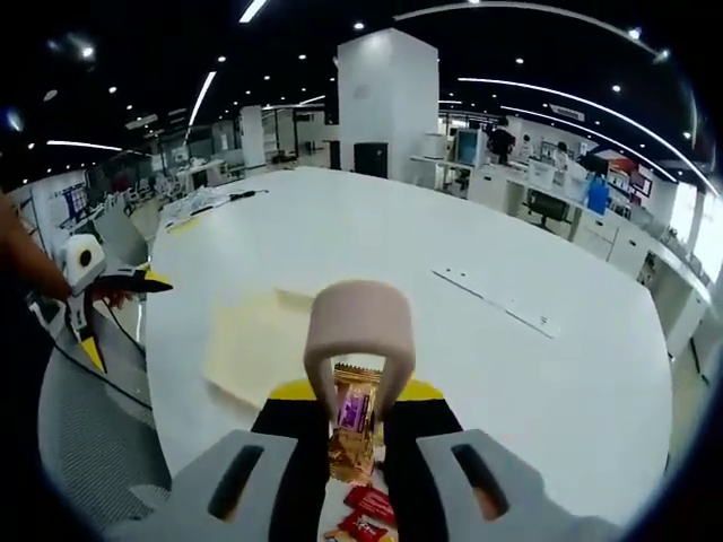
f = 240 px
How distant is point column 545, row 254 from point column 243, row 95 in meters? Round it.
about 7.0 metres
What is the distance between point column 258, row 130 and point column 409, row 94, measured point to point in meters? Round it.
about 4.8 metres
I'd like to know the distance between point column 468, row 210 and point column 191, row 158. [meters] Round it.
about 6.8 metres
